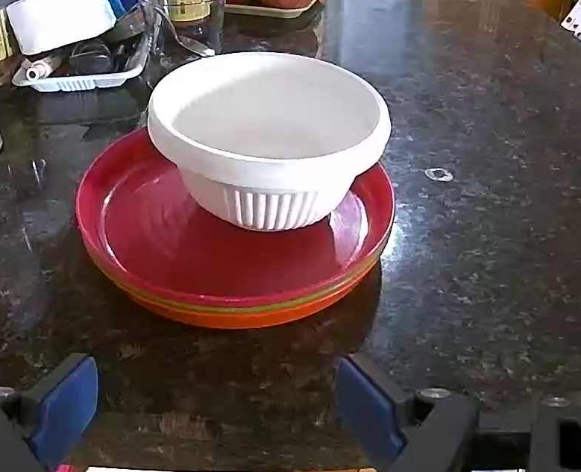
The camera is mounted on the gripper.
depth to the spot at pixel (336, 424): 9.5 inches
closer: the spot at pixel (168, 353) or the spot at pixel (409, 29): The spot at pixel (168, 353)
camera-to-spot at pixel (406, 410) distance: 4.0 inches
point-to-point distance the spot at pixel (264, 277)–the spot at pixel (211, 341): 1.9 inches
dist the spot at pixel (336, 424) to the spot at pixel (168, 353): 3.5 inches
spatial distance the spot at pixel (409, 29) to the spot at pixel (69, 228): 19.5 inches
